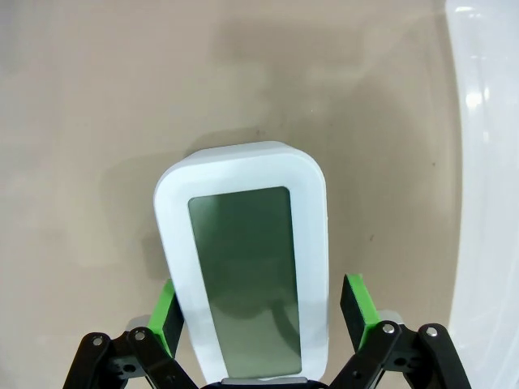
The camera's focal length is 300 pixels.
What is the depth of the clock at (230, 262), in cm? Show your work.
Actual size: about 6.9 cm
Opposite edges: (168, 264), (328, 259)
Size in the image = sqrt((328 - 168)^2 + (264 - 259)^2) = 160 px
Depth = focal length * actual size / size in the image = 300 * 6.9 / 160 = 12.9 cm
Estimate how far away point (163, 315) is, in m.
0.111
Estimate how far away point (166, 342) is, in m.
0.101
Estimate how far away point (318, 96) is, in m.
0.146
